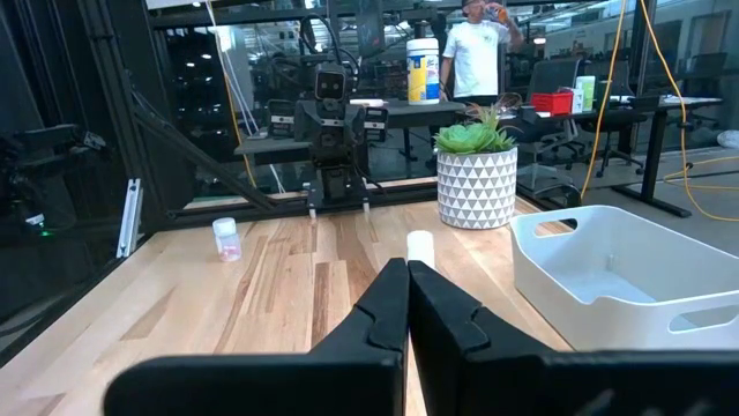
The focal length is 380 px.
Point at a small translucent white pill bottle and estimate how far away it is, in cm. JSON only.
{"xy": [224, 225], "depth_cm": 57.2}
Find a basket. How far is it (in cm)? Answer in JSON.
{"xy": [629, 287], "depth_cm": 42.6}
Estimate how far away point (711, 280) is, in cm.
33.3
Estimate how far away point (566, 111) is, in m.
2.874
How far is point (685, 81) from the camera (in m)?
3.883
